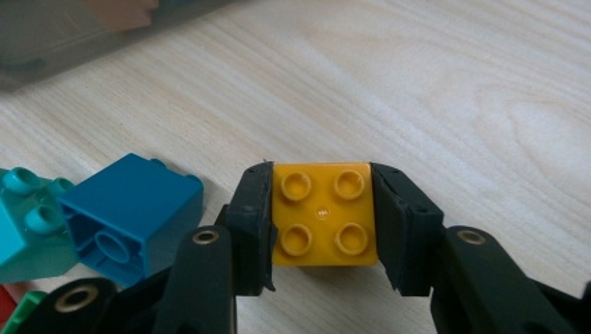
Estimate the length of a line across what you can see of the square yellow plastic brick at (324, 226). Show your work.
True size ≈ 2.8 cm
Endpoints: (323, 165), (325, 265)
Size in pixels = sqrt((325 - 323)^2 + (265 - 165)^2) = 100 px
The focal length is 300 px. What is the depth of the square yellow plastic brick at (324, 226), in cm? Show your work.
Distance from the camera = focal length * true size / size in pixels = 300 * 2.8 / 100 = 8.4 cm
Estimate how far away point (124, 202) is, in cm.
7.9
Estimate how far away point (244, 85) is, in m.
0.13
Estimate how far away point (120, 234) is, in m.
0.07
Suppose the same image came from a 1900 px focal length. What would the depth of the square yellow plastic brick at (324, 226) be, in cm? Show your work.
Distance from the camera = focal length * true size / size in pixels = 1900 * 2.8 / 100 = 53.2 cm
